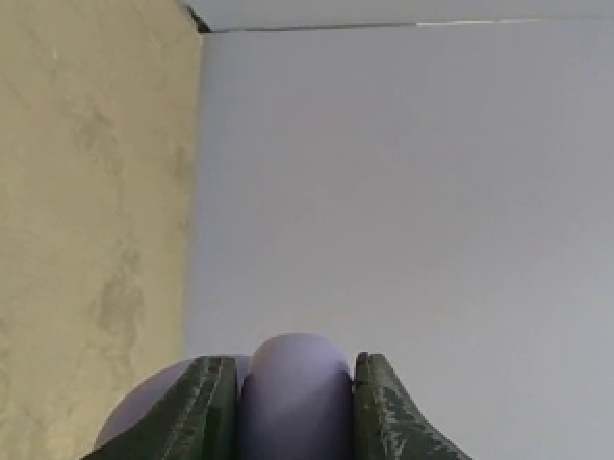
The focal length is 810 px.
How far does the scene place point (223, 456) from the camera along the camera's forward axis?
4.55 inches

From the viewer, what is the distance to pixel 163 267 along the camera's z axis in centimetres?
74.8

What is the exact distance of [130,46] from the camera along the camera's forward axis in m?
0.674

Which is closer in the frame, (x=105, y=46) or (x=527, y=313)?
(x=105, y=46)

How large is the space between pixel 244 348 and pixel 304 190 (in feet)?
0.563

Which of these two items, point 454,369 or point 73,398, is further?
point 454,369

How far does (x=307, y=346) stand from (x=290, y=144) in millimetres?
723

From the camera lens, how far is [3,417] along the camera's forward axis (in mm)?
493

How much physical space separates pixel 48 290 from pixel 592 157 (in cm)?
53.3

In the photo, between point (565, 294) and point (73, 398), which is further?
point (565, 294)

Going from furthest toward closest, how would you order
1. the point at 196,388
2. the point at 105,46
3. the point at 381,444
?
the point at 105,46, the point at 196,388, the point at 381,444

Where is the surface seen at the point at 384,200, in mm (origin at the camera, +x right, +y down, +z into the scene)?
(79, -29, 820)

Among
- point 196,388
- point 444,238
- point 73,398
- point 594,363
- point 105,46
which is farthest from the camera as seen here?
point 444,238

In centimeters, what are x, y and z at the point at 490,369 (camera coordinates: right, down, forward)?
(17.5, 13.3, 76.4)

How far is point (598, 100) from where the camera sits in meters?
0.810

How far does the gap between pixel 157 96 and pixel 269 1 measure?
0.570ft

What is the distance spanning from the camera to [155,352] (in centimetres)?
73.1

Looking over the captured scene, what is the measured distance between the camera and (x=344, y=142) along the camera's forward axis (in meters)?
0.843

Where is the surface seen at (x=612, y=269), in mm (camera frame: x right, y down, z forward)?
(295, 38, 768)

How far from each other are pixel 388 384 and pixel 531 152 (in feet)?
2.377

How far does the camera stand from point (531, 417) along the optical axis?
748 mm

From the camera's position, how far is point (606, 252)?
2.535 feet

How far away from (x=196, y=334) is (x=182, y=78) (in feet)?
0.833
